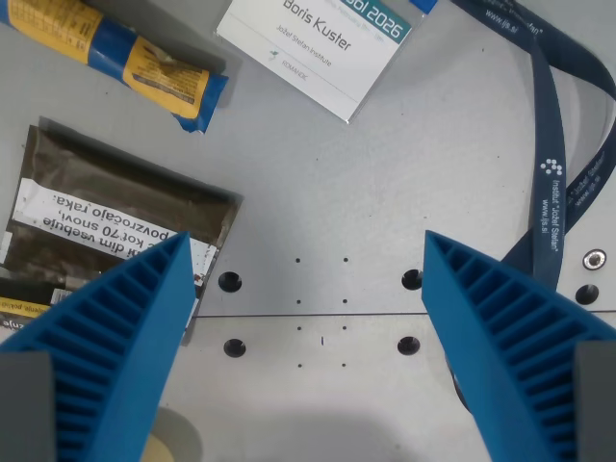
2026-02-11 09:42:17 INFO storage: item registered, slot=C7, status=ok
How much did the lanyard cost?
The photo can't tell.
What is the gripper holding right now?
The gripper isn't holding anything; its jaws are open and empty.
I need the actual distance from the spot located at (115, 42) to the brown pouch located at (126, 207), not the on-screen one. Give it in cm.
11.5 cm
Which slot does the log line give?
Slot C7
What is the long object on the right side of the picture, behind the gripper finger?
It is a dark blue lanyard with white printing on it.
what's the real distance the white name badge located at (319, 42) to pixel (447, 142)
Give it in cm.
10.9 cm
